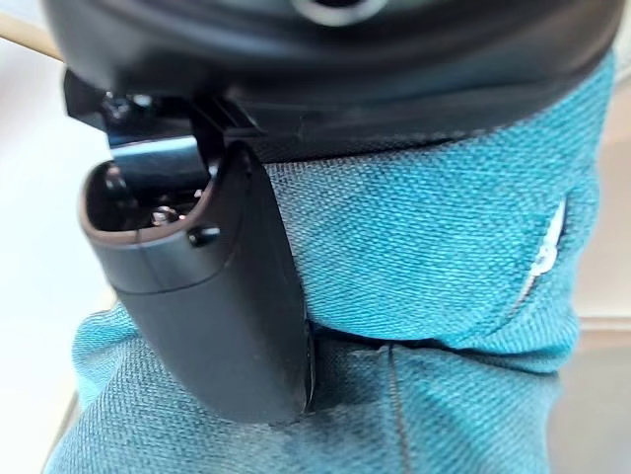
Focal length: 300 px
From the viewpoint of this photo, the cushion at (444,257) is 2.8 inches away.
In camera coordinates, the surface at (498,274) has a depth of 2.9 inches.
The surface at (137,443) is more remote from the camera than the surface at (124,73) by 1.5 inches.
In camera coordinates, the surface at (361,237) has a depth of 2.9 inches.
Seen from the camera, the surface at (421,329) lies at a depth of 3.2 inches.
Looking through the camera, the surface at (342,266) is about 3.1 inches away.
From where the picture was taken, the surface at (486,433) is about 3.1 inches away.
